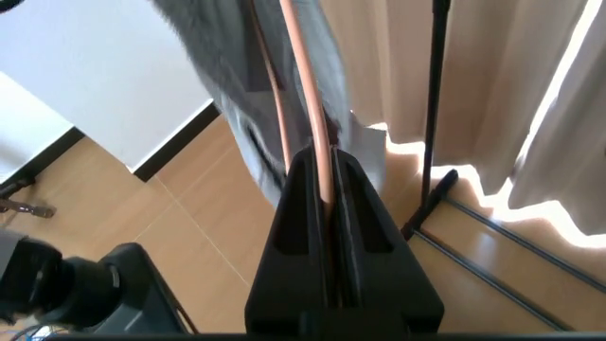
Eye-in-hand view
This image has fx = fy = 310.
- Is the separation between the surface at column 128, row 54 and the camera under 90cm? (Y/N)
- N
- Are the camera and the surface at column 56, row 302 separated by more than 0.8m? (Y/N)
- N
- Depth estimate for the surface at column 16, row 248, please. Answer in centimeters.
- 32.1cm
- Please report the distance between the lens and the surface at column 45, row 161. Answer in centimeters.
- 191.9cm
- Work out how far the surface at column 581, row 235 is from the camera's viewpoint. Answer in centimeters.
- 80.1cm
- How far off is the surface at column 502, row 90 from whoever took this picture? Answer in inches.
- 27.0in
